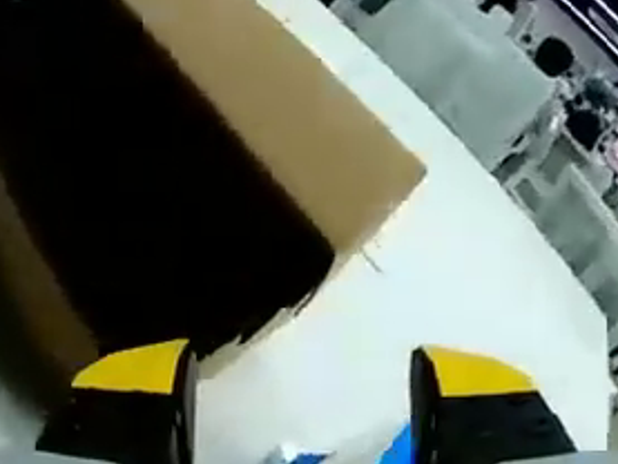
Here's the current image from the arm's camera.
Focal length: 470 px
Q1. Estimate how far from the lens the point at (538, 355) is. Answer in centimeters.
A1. 60.4

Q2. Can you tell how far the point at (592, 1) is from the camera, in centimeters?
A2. 409.3

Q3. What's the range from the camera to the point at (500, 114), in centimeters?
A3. 106.0

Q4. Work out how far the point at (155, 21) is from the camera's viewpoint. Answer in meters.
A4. 0.131

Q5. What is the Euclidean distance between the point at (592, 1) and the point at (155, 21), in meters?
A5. 5.647

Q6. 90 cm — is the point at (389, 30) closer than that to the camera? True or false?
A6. false

